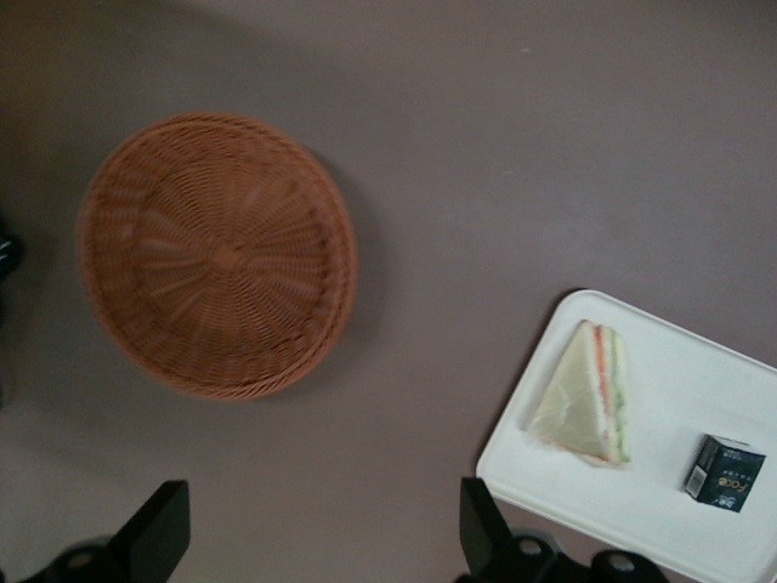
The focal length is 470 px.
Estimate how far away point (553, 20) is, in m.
0.46
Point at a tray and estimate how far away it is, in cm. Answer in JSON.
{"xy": [729, 542], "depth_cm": 55.1}
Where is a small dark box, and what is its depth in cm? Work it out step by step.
Location: (726, 473)
Edges: (710, 504), (735, 446)
Size in the image = √((735 − 710)² + (504 − 446)²) = 63 px
Actual size ≈ 7.0 cm
Distance = focal length × actual size ÷ size in the image = 470 × 7.0 ÷ 63 = 52.2 cm
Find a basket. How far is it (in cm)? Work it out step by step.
Location: (215, 253)
Edges: (218, 114), (218, 397)
Size in the image = 397 − 114 = 283 px
Actual size ≈ 28.6 cm
Distance = focal length × actual size ÷ size in the image = 470 × 28.6 ÷ 283 = 47.5 cm
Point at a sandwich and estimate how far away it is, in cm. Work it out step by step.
Location: (585, 396)
Edges: (572, 452), (624, 347)
Size in the image = √((624 − 572)² + (452 − 347)²) = 117 px
Actual size ≈ 13.5 cm
Distance = focal length × actual size ÷ size in the image = 470 × 13.5 ÷ 117 = 54.2 cm
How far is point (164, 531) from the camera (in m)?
0.12
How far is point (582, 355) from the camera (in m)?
0.52
